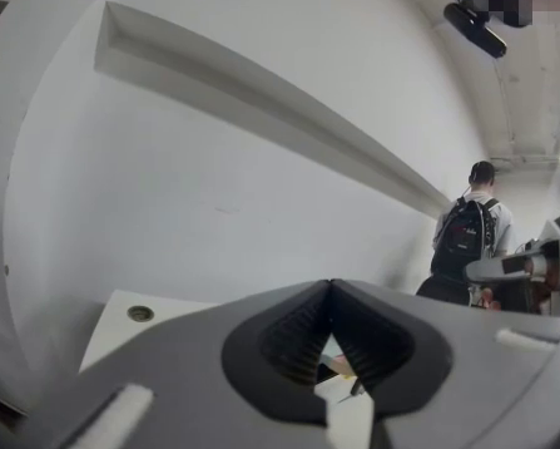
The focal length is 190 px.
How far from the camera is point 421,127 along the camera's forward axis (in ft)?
2.78

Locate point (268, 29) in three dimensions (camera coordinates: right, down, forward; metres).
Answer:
(-0.071, -0.595, 0.412)

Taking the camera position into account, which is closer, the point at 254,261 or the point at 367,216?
the point at 254,261

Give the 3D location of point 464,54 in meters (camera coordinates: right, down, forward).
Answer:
(1.939, -1.825, 0.908)

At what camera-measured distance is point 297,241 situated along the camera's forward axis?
80.1cm

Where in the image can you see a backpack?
(469, 233)

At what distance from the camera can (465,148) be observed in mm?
1317

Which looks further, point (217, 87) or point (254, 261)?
point (254, 261)

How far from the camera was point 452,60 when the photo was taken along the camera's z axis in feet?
3.39

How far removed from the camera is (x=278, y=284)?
80.5 centimetres

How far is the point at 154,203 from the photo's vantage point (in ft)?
1.84

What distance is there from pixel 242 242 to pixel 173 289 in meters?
0.29

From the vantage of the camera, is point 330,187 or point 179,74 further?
point 330,187

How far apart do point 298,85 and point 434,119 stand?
3.790ft

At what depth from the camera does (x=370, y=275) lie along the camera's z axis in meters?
1.08

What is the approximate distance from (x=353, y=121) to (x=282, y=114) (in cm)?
28.1

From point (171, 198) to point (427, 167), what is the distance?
135.8 cm

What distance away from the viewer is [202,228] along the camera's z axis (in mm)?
637
